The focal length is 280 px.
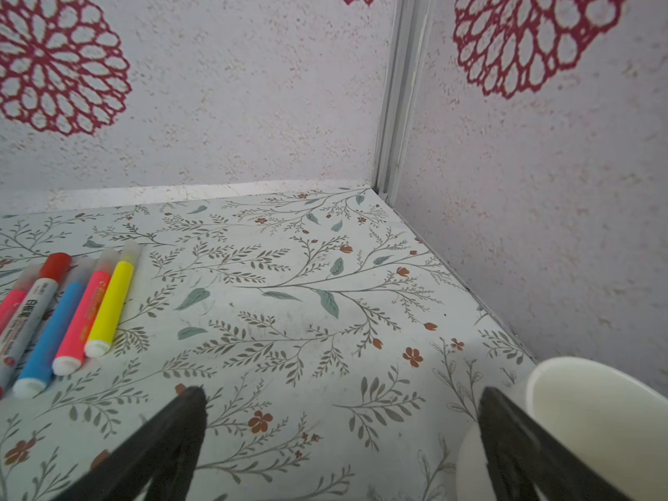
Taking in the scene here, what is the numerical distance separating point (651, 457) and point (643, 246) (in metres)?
0.151

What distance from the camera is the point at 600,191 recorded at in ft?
0.748

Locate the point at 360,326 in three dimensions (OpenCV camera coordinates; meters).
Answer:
(0.025, 0.066, 0.261)

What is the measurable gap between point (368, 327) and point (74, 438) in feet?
0.703

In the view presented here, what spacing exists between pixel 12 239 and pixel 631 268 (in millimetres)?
609

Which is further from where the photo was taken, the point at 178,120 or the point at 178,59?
the point at 178,120

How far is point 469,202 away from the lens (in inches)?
14.44

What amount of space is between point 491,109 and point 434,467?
33.7 centimetres

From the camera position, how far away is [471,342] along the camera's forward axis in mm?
254

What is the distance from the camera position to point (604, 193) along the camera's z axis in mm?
226

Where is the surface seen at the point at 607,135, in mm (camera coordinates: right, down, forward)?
(224, -88, 218)

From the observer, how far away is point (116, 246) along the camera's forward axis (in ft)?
1.079

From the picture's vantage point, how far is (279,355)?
9.22 inches

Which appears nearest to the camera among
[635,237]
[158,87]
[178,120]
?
[635,237]

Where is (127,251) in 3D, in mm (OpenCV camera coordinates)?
(-218, 0, 304)

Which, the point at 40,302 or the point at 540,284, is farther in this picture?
the point at 540,284

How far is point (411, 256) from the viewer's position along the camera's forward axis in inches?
13.70

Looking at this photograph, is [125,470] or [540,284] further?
[540,284]

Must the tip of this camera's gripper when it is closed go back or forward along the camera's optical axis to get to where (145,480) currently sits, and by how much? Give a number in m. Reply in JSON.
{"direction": "back", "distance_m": 0.026}

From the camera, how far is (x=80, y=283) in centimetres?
26.7

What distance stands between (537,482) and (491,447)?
1.9 cm

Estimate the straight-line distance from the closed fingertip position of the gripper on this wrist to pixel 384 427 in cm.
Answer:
12.6

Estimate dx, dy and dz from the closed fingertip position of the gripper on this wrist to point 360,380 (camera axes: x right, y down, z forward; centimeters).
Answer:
(1.9, 4.7, 12.6)

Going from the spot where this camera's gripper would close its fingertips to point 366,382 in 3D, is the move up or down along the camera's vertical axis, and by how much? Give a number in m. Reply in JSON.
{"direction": "down", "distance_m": 0.048}

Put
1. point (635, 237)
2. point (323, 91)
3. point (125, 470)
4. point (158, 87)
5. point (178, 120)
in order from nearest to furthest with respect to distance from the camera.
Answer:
point (125, 470) < point (635, 237) < point (158, 87) < point (178, 120) < point (323, 91)

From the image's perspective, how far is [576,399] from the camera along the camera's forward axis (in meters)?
0.146

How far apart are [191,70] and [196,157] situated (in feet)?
0.365
